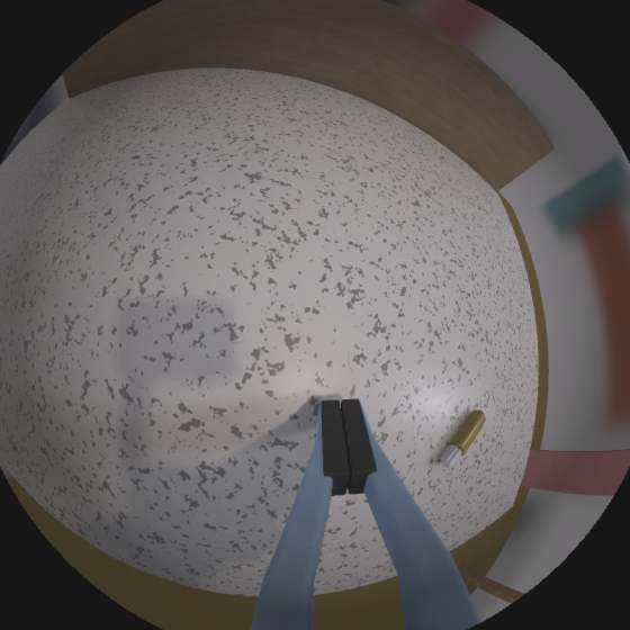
If the end effector should aim straight at the plug, what in-plane move is needed? Reply in plain English.
Answer: 100 mm right and 46 mm down to line up with the plug.
tcp to the surface at (x=342, y=186) along the approach axis, how far
Reply in plain English.
Answer: Around 95 mm to go.
Which way and how far, horizontally and vertically, to line the fingers up with the surface at (x=206, y=264)? Reply in plain English.
Answer: 74 mm left and 73 mm up, then it's aligned.
Sideways, where's the surface at (x=342, y=186) compared to the fingertips? Reply in plain English.
Answer: It's 9 mm right.
How much must you move, and which ways, to put your fingers on the surface at (x=304, y=179)? Reply in plain English.
Answer: You'd move 21 mm left, 135 mm up and 86 mm forward.
Find the depth of the plug. Reply in plain English.
Answer: The plug sits about 119 mm away.
